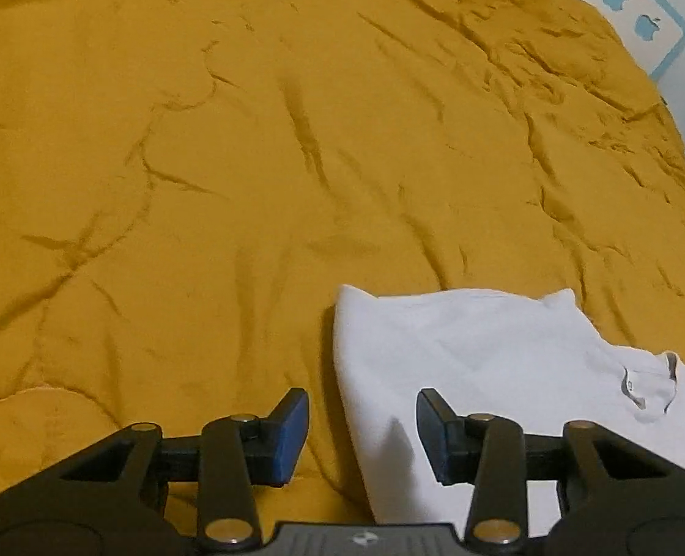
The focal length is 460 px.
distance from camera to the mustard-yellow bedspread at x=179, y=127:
237mm
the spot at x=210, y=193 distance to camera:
222mm
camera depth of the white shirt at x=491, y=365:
238mm
